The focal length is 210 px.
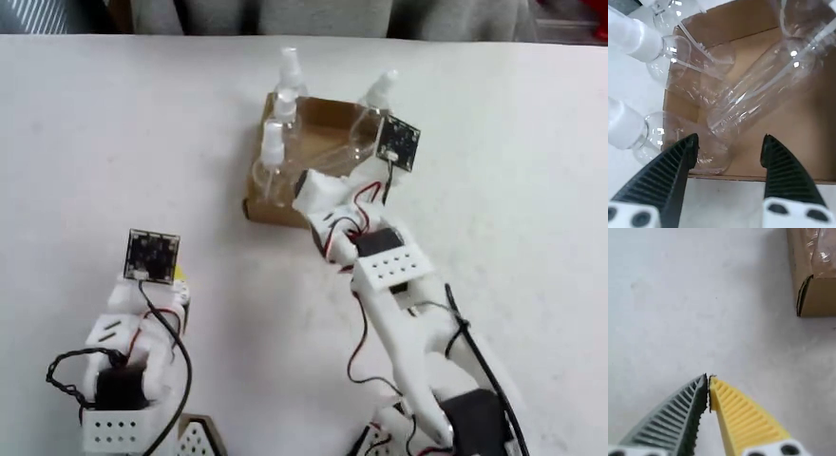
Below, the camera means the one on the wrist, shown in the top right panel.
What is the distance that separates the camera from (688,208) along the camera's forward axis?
8.71 inches

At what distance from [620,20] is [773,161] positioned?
0.114m

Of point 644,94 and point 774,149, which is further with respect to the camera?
point 644,94

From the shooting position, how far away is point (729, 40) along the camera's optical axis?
0.846ft

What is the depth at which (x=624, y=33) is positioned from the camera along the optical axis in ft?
0.400

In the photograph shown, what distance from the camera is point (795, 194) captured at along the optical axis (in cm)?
8.6

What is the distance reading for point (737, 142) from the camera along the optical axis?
217mm

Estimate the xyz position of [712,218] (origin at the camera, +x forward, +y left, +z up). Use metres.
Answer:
(0.206, 0.009, -0.100)

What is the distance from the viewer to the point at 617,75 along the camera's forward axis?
1.180ft

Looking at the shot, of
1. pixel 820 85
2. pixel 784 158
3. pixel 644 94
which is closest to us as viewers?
pixel 784 158

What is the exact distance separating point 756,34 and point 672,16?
0.103 m

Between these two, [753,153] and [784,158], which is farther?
[753,153]

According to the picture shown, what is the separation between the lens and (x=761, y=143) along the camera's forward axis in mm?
204

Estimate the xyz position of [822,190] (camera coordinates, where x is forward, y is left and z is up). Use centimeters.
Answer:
(17.1, -7.8, -6.0)

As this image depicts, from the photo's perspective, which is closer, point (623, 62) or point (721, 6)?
point (721, 6)

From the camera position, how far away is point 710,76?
23.4 centimetres

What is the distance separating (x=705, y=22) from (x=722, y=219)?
195 millimetres

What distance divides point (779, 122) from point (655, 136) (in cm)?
11.5

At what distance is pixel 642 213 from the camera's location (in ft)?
0.238

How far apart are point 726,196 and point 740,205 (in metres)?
0.016

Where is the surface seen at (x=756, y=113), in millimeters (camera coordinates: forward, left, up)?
(206, -33, 0)

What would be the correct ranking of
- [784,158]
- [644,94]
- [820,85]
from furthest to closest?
[644,94] → [820,85] → [784,158]

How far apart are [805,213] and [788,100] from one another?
5.45 inches
